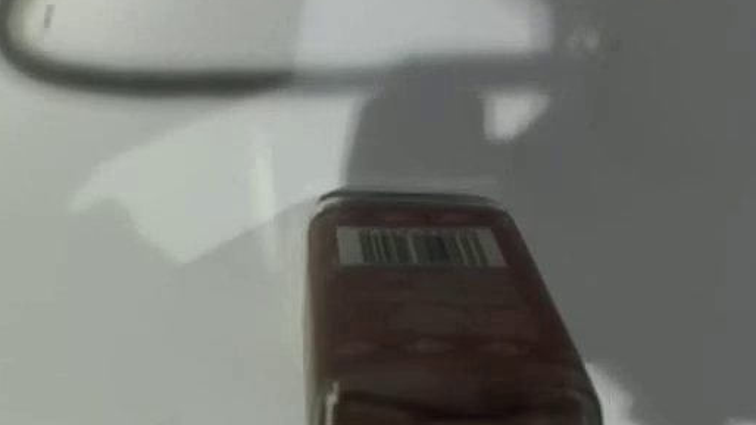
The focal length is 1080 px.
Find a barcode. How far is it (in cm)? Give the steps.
Location: (369, 246)
Edges: (338, 246), (499, 248)
Apparent size = sqrt((499 - 338)^2 + (248 - 246)^2) = 161 px
Physical size: about 2.9 cm
Distance = focal length * physical size / apparent size = 1080 * 2.9 / 161 = 19.5 cm
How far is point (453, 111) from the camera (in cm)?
21.6
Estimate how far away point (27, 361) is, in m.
0.251
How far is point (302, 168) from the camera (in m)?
0.223
